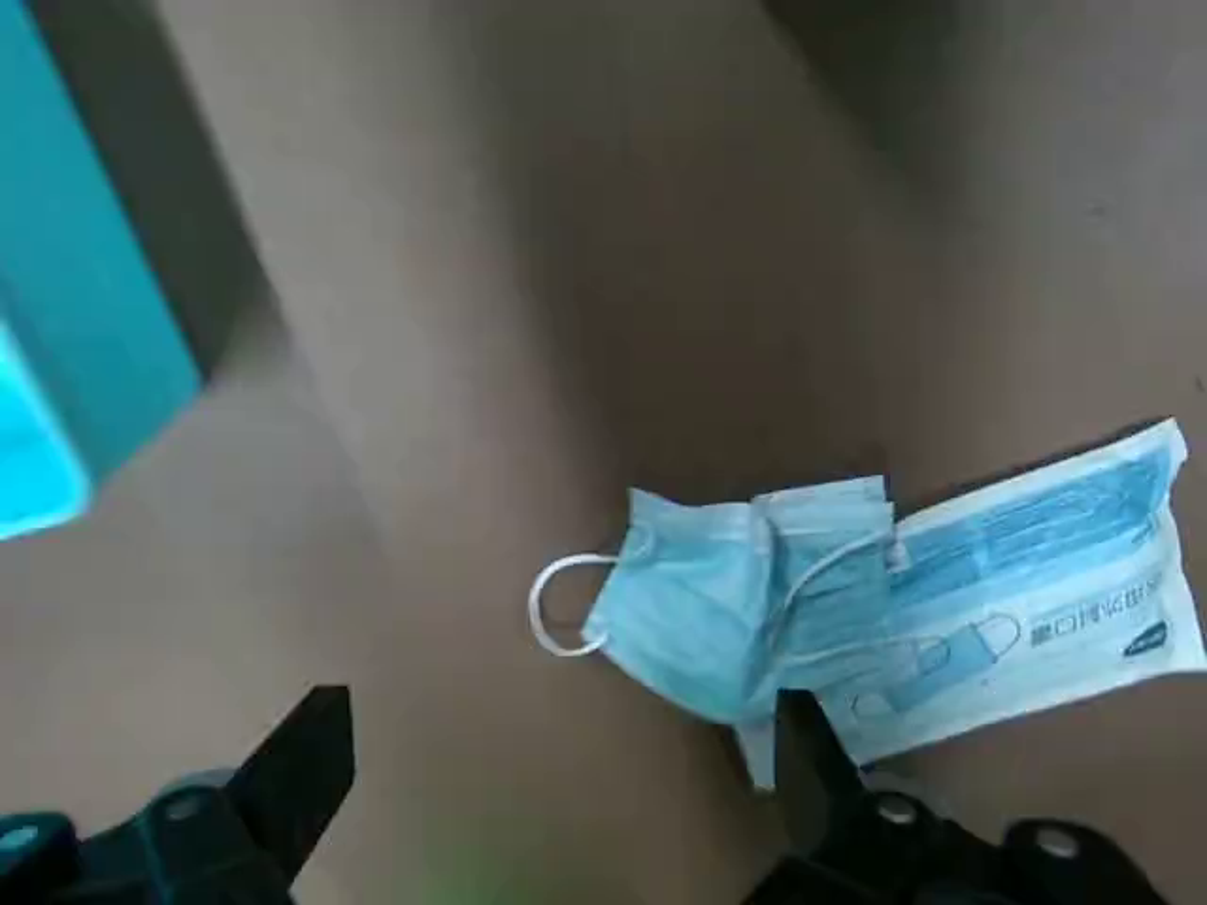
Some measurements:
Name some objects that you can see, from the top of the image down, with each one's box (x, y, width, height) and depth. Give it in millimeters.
1. blue box: [0, 0, 200, 539], 232 mm
2. blue face mask: [528, 479, 364, 245], 321 mm

